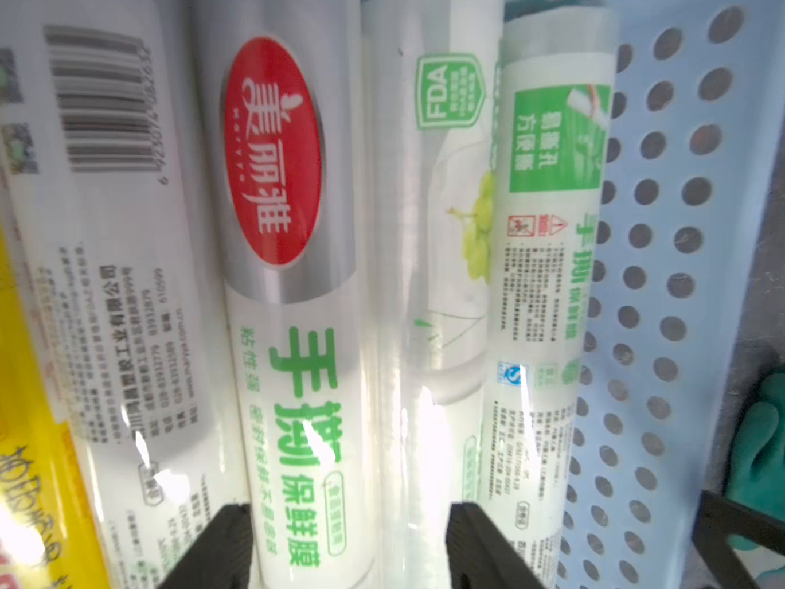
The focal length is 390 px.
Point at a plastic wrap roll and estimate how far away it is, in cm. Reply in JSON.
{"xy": [432, 22], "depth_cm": 10.7}
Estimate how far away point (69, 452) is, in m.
0.11
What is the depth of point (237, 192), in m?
0.10
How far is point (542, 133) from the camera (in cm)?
12.9
